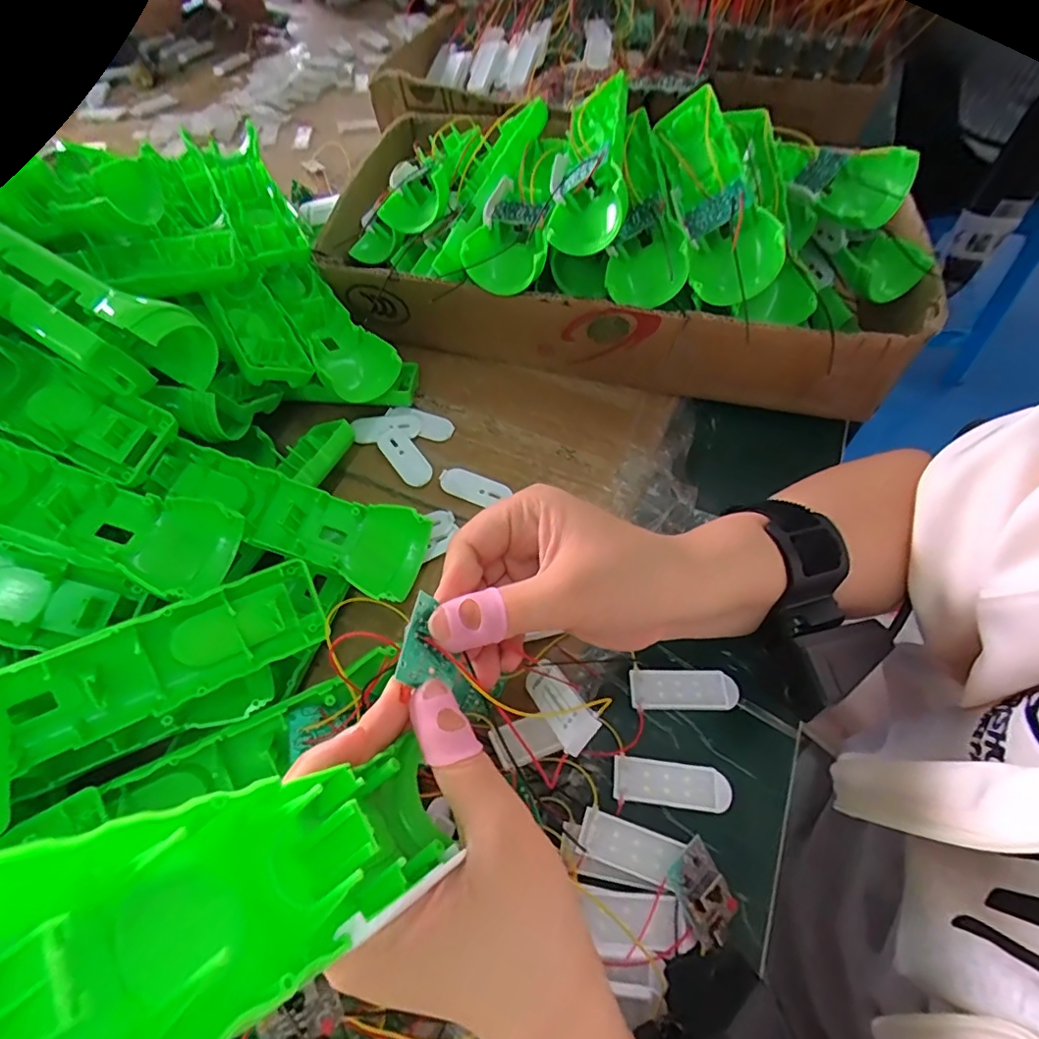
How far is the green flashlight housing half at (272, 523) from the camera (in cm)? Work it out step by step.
Opposite edges: (161, 455), (421, 567)
True span ≈ 15.6 cm
Span in pixels = √((421 - 161)² + (567 - 455)²) = 283 px
Focal length ≈ 550 px
Distance = focal length × true span / span in pixels = 550 × 15.6 / 283 = 30.3 cm
